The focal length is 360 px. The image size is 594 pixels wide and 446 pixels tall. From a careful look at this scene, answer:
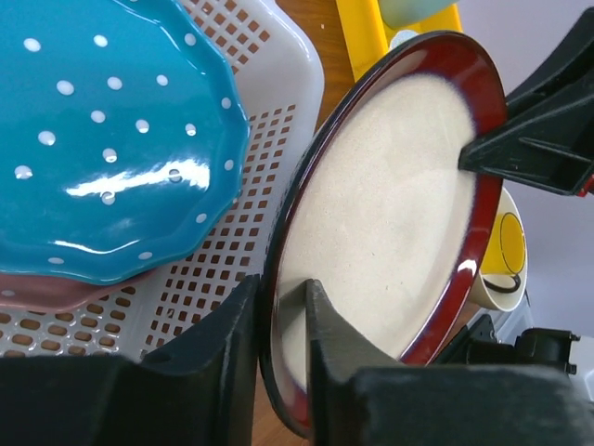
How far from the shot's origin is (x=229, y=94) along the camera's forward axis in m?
0.26

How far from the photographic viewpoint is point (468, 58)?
165mm

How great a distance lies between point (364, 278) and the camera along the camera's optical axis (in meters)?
0.18

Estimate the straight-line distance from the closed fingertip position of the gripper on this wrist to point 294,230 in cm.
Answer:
2.7

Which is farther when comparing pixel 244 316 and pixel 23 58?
pixel 23 58

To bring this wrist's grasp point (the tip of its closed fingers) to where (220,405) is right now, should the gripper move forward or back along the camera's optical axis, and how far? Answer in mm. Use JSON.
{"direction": "back", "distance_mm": 76}

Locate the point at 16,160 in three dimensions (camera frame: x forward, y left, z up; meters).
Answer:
(0.194, 0.156, 0.036)

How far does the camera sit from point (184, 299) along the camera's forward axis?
250 mm

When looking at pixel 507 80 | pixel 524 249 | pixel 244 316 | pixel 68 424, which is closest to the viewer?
pixel 68 424

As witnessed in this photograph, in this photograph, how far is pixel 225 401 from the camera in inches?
3.05

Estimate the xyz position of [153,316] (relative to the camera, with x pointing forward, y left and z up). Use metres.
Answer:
(0.260, 0.108, -0.065)

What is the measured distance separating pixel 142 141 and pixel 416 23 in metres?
0.52

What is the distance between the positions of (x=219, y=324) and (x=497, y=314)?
0.70 meters

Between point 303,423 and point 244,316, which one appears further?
point 303,423

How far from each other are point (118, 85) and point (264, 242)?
137mm

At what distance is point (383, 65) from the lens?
12.1 cm

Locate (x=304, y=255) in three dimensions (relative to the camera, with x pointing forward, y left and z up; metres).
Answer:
(0.143, -0.001, -0.011)

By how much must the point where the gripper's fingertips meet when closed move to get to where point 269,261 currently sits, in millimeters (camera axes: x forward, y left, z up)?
(-38, 2, 14)

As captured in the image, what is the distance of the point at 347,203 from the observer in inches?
6.29

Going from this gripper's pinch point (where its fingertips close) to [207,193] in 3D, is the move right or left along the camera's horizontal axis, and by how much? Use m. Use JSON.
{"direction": "left", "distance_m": 0.059}

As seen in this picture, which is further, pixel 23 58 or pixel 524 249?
pixel 524 249

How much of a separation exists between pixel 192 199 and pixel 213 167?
29mm

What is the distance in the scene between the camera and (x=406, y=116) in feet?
0.56

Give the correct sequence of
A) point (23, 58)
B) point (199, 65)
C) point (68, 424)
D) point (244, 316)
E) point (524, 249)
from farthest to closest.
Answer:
point (524, 249) → point (199, 65) → point (23, 58) → point (244, 316) → point (68, 424)

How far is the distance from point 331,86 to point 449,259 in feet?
0.94

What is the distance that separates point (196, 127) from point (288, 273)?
0.542ft

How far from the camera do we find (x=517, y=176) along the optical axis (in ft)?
0.73
